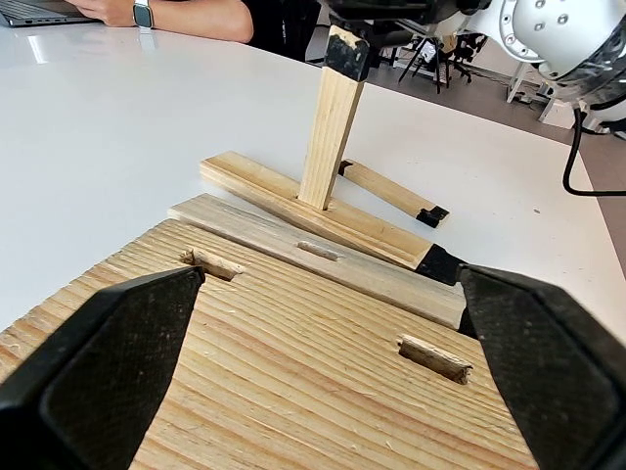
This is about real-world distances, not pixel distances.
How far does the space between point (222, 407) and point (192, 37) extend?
785 millimetres

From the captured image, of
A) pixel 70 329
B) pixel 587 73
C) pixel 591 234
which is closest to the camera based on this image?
pixel 70 329

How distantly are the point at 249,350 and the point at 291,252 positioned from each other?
0.077 meters

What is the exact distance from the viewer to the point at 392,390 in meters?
0.144

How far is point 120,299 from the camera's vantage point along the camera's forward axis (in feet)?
0.206

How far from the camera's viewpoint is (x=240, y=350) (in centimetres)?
14.6

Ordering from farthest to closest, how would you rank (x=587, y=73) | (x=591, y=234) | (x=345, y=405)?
(x=591, y=234) > (x=587, y=73) > (x=345, y=405)

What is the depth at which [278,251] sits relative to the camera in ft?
0.663

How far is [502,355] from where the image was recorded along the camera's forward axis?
72mm

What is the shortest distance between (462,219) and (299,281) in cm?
21.0

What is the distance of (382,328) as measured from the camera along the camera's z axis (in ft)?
0.557

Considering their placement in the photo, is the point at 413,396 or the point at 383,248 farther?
the point at 383,248

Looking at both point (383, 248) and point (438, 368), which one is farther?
point (383, 248)

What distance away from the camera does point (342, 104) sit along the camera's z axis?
0.201m

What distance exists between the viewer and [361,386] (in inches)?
5.64

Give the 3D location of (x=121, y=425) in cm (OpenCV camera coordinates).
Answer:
(-4.0, 3.4, 5.9)

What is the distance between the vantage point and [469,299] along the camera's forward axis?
0.088 metres

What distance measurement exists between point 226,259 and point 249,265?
0.050 feet

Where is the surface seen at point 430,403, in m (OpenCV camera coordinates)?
(0.052, 0.072, 0.143)

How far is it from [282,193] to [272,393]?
16.9cm

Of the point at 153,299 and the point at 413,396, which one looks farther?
the point at 413,396

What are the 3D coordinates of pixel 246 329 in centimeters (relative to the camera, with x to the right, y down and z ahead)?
(-3.9, 3.9, 15.4)
